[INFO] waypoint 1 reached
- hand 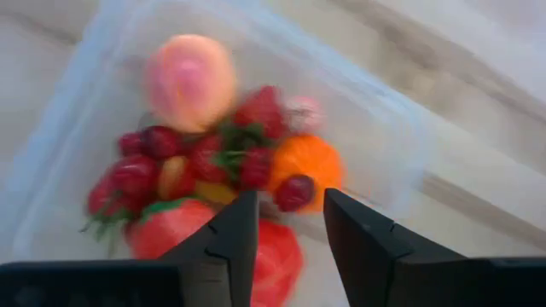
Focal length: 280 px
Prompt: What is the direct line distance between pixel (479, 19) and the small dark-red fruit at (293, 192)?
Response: 219 mm

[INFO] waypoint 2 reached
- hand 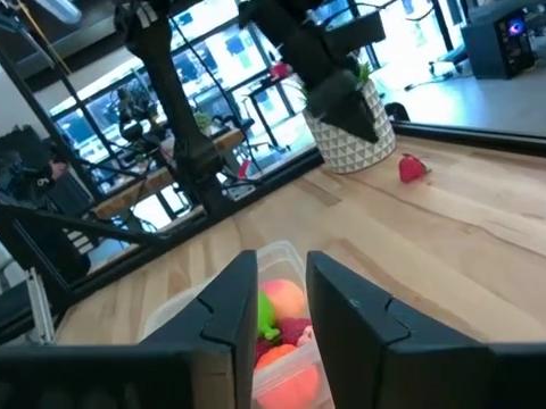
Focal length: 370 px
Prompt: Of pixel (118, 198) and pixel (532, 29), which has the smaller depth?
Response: Pixel (118, 198)

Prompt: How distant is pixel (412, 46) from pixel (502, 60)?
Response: 1157 mm

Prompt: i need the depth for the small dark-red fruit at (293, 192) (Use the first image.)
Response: 169 mm

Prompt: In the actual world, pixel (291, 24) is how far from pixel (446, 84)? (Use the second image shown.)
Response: 3792 mm

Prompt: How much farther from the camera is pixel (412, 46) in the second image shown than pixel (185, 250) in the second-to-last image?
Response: 3850 mm

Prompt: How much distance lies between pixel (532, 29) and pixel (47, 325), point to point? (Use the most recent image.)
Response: 3756 mm

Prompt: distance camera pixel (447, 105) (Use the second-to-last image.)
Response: 230 mm

